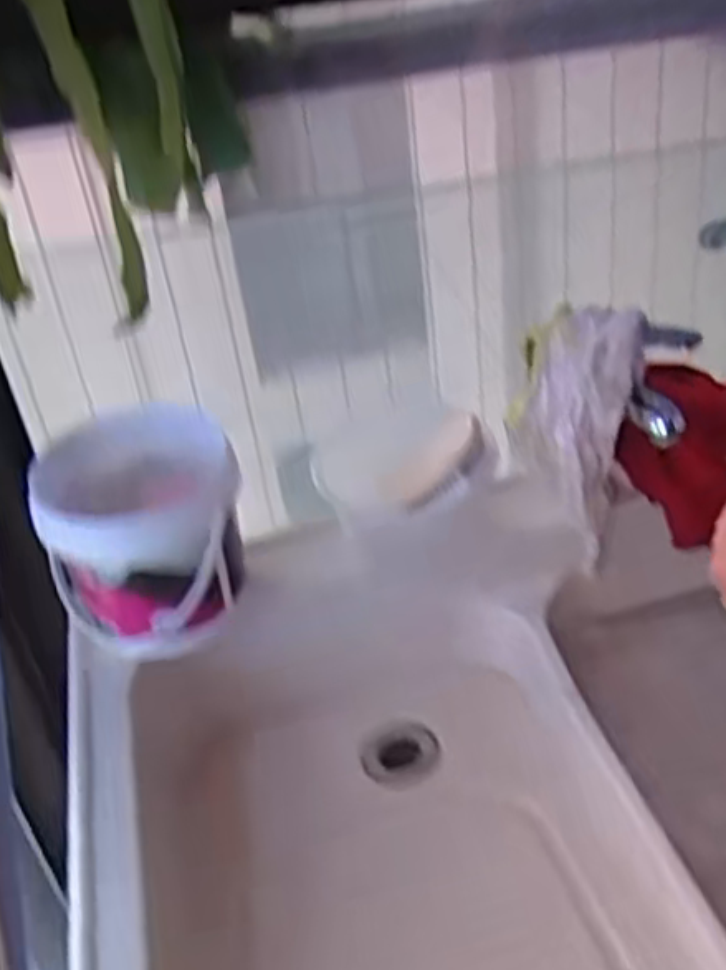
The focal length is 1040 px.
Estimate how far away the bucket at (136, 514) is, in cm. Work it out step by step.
Edge pixels: (136, 405), (136, 657)
Real size: about 19.1 cm
Size in the image = 657 - 405 = 252 px
Distance = focal length * real size / size in the image = 1040 * 19.1 / 252 = 78.8 cm
